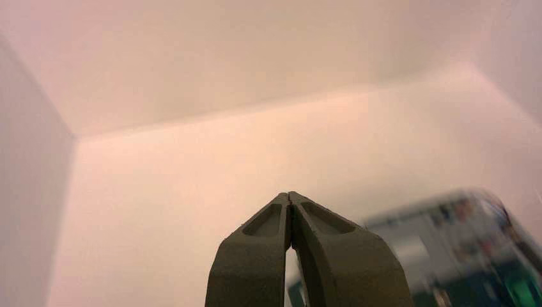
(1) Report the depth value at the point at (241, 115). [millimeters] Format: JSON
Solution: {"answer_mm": 572}
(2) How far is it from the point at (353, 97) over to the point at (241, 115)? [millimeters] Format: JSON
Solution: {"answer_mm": 250}
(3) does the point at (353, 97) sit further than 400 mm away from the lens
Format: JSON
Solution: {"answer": true}
